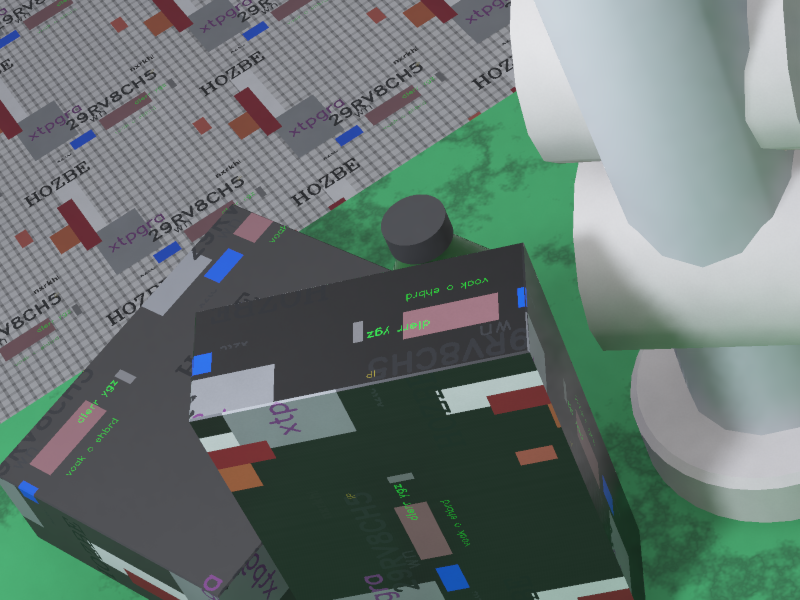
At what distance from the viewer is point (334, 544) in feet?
3.58

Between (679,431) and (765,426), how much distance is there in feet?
0.14

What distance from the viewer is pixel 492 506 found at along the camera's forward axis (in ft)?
3.52

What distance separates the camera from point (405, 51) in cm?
275.7

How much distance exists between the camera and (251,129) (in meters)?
2.75

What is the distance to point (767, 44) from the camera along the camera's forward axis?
98.3 centimetres

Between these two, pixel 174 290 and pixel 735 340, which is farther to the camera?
pixel 174 290

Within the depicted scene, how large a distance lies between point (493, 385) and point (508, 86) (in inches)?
66.33

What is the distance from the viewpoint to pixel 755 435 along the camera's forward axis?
116.2 cm

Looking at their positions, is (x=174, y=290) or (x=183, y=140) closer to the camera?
(x=174, y=290)

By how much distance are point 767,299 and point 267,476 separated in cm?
22.9

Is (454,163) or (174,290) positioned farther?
(454,163)

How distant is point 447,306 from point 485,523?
4.49 inches

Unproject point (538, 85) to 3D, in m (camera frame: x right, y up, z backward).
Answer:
(0.057, 0.089, -1.019)

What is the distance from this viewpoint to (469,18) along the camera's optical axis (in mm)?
2760

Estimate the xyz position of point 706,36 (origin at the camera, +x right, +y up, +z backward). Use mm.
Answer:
(119, 103, -956)

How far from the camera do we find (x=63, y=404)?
1.28 m

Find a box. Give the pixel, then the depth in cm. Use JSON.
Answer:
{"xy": [415, 438], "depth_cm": 103.5}
